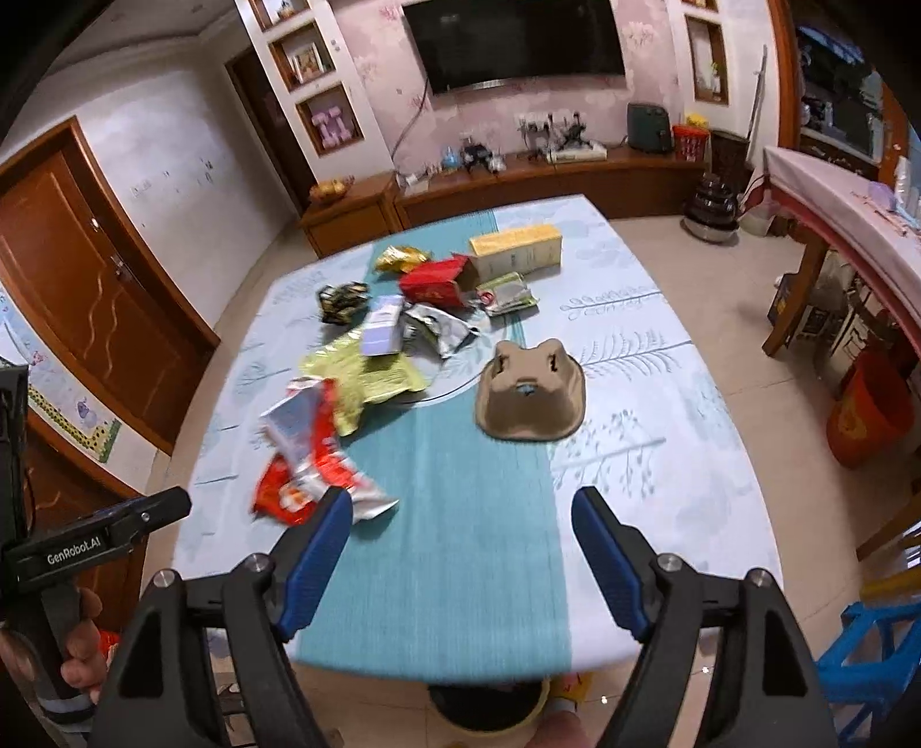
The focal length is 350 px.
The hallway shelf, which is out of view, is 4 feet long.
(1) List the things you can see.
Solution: A table with a patterned cloth, crumpled wrappers, small boxes, a brown pulp holder, a wall-mounted TV, wooden doors, a blue stool, a red bucket and gripper jaws.
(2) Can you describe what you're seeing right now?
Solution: I see a home living room where a table with a white and teal cloth holds crumpled wrappers, small boxes and a brown pulp holder, with gripper jaws in front and a TV on the far wall.
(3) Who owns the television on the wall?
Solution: I can't tell from the picture who owns it.
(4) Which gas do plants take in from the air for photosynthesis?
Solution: Carbon dioxide
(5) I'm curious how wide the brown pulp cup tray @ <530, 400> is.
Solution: 4.0 inches.
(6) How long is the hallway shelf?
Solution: The hallway shelf is 4 feet long.
